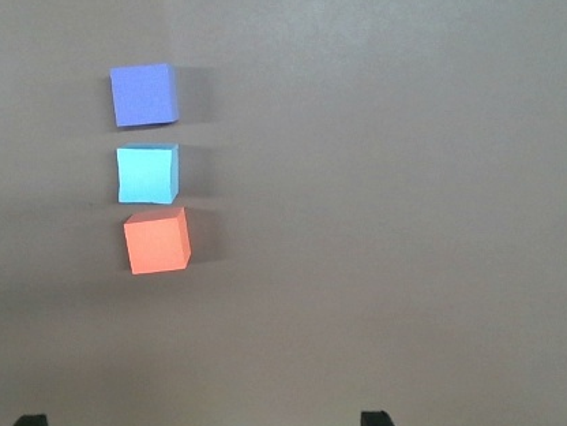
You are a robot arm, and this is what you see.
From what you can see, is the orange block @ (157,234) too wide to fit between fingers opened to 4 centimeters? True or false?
true
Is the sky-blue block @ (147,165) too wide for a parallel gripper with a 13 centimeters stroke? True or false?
false
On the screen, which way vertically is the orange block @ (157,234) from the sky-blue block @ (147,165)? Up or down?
down
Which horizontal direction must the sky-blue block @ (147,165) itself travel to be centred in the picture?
right
